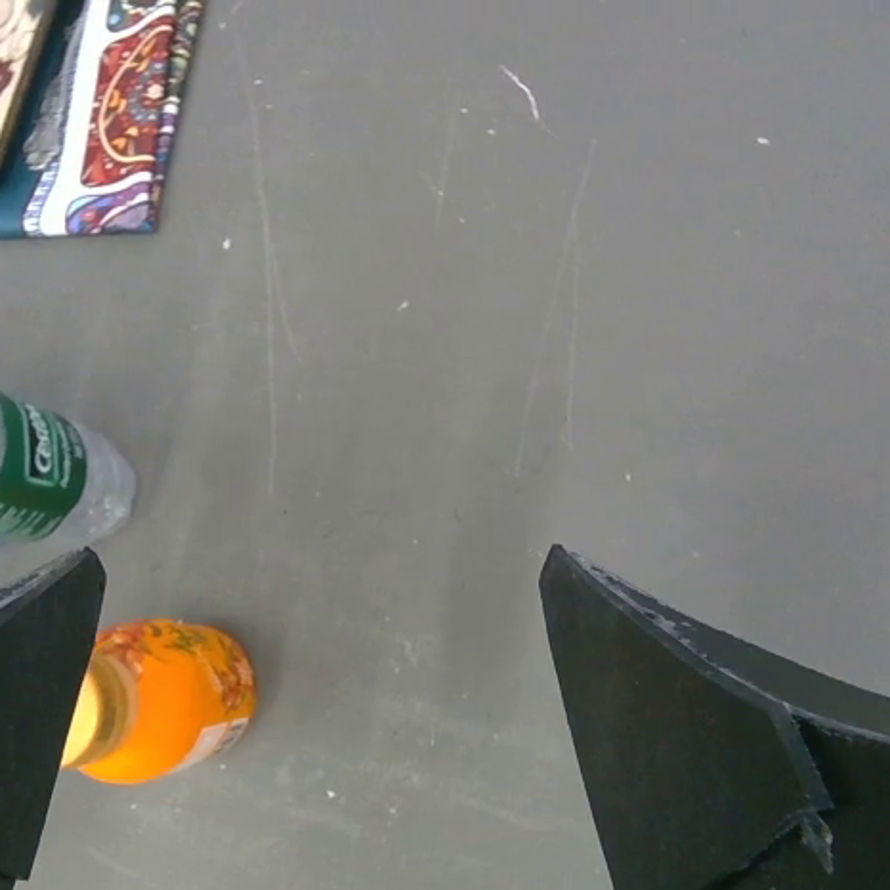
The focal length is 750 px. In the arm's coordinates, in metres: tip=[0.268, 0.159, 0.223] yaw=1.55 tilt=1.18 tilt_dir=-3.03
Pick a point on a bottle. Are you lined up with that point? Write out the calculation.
Bottle: at (169, 688)
Going straight down, the gripper lands at: (459, 636)
Error right in the picture ≈ -0.103 m
Error up in the picture ≈ -0.023 m
Picture right, in the arm's axes = (cos(yaw), sin(yaw)) = (cos(1.55), sin(1.55)) = (0.021, 1.000)
Picture up, in the arm's axes = (-sin(yaw), cos(yaw)) = (-1.000, 0.021)
Move = error right × picture right + error up × picture up = -0.103 × (0.021, 1.000) + (-0.023) × (-1.000, 0.021) = (0.021, -0.103) m
Target = tip + move = (0.268, 0.159) + (0.021, -0.103) = (0.289, 0.056) m
Distance to move = √(0.021² + (-0.103)²) = 0.105 m
Lined up (within 0.02 m)? 0.105 ≥ 0.02, so no
